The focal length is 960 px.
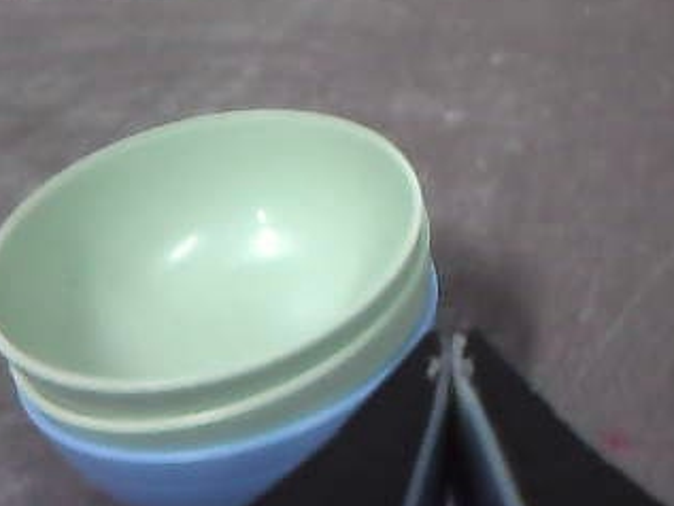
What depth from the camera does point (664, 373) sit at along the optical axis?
0.343 meters

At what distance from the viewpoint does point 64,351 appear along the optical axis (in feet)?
1.074

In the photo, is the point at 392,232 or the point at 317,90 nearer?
the point at 392,232

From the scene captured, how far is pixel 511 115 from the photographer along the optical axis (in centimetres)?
53.3

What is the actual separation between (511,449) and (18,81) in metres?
0.656

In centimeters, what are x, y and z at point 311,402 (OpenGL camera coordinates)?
(-0.7, -4.2, -27.5)

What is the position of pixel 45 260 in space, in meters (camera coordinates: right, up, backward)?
(-0.096, -0.002, -0.336)

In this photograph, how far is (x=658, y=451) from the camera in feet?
1.031

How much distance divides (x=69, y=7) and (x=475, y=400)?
0.786m

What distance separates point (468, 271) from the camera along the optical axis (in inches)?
16.40

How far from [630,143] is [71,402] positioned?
321 millimetres

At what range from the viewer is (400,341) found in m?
0.291

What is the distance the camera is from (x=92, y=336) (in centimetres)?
34.3

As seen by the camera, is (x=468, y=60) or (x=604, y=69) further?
(x=468, y=60)

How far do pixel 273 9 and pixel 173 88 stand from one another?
0.144m

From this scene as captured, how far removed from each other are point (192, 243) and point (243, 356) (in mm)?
49

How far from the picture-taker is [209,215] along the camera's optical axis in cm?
37.9

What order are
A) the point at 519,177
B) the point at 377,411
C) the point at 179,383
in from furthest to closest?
the point at 519,177 > the point at 179,383 > the point at 377,411

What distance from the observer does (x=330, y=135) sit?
34.8 centimetres

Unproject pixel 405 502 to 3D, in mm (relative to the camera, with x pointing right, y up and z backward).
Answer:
(6, -23, -90)

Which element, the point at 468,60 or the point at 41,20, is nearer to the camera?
the point at 468,60

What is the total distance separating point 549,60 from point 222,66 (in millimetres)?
225

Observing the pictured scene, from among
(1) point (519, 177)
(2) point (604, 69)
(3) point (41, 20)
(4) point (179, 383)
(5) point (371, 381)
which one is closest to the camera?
(4) point (179, 383)
